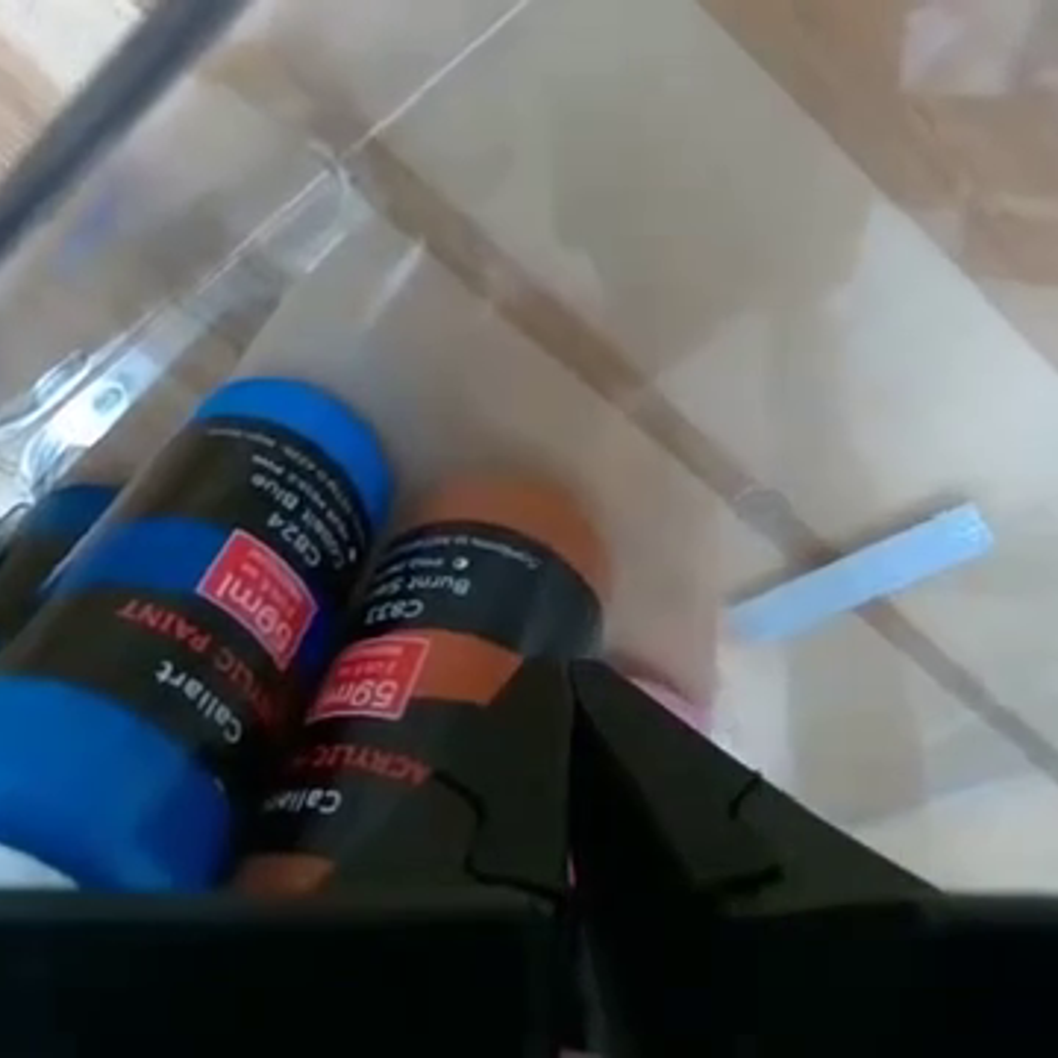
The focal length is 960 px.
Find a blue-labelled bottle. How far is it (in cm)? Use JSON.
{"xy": [86, 759], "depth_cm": 8.7}
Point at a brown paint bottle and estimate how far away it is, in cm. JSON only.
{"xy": [486, 586], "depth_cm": 12.1}
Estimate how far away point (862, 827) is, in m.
0.180
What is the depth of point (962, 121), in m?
0.106
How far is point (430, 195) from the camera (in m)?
0.124
